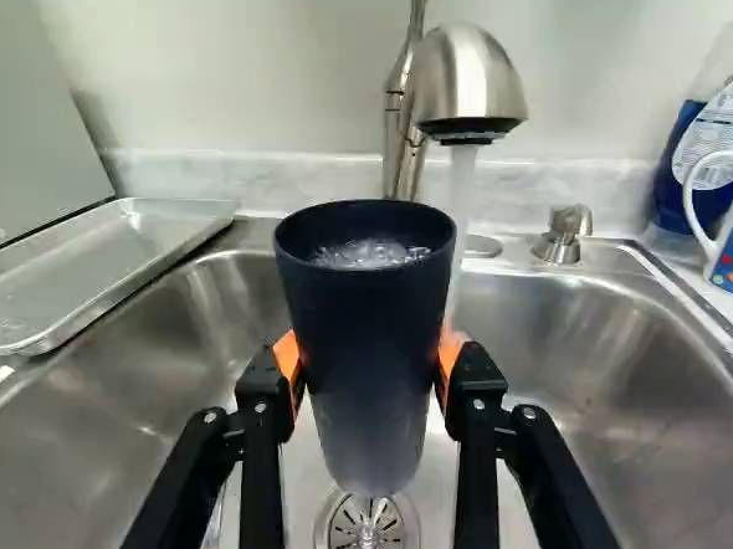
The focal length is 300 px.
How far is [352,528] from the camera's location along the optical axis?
1.062 ft

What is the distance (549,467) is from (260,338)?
41.8 cm

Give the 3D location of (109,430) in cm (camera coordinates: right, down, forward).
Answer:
(-25.6, 15.6, 28.9)

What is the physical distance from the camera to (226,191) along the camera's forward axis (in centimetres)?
49.7

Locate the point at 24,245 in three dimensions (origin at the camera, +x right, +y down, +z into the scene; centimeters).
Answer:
(-44.6, -3.8, 37.6)

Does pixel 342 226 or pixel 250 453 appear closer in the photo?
pixel 250 453

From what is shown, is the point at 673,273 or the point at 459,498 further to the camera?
the point at 673,273

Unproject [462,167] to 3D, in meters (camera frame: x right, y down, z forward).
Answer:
(0.048, -0.054, 0.151)

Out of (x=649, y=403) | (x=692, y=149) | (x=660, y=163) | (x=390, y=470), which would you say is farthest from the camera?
(x=660, y=163)

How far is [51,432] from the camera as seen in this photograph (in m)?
0.244

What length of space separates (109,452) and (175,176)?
0.408 m

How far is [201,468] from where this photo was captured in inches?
4.10

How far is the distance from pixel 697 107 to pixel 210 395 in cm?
68.0

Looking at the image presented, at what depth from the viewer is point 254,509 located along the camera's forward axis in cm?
8.7

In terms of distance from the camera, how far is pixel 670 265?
345 millimetres

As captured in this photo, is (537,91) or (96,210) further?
(96,210)

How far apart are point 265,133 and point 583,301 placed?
48.9cm

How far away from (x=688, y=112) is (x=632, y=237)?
155mm

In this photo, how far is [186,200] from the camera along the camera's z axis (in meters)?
0.499

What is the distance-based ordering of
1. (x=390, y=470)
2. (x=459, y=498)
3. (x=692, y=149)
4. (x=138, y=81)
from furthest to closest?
(x=138, y=81)
(x=692, y=149)
(x=390, y=470)
(x=459, y=498)

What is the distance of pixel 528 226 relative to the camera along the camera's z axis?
43.1 centimetres

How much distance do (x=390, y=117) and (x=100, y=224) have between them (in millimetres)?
489

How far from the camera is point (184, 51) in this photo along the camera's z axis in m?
0.422
